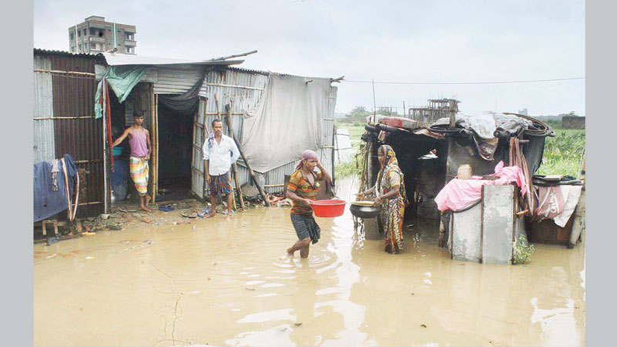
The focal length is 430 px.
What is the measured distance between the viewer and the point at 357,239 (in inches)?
299

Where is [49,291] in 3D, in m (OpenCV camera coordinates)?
(-2.93, 1.33, 4.89)

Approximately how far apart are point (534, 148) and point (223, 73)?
6.54 meters

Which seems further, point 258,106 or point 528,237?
point 258,106

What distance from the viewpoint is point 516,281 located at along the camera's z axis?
5527mm

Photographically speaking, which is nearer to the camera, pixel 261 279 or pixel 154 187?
pixel 261 279

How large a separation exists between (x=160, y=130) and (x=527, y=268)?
33.1 ft

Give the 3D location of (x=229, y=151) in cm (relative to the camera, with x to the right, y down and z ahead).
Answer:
(-159, -44, 868)

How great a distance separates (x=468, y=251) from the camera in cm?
628

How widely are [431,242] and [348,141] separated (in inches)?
527

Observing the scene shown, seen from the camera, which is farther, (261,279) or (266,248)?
(266,248)

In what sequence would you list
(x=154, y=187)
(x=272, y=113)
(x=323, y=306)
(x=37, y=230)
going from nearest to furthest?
(x=323, y=306)
(x=37, y=230)
(x=154, y=187)
(x=272, y=113)

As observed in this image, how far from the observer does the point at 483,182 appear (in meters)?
6.26

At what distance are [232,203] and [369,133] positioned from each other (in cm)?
334

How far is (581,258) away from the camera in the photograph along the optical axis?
262 inches

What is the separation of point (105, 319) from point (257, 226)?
14.2 feet

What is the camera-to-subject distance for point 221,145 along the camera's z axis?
856 centimetres

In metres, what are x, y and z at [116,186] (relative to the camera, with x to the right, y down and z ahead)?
(-4.36, 0.30, 9.84)

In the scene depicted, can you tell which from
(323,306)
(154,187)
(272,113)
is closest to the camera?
(323,306)

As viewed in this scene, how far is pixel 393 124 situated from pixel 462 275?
2860mm

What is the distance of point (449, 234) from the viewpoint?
21.3 ft

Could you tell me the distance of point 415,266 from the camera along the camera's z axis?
6.13 m

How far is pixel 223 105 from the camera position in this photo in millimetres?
9927
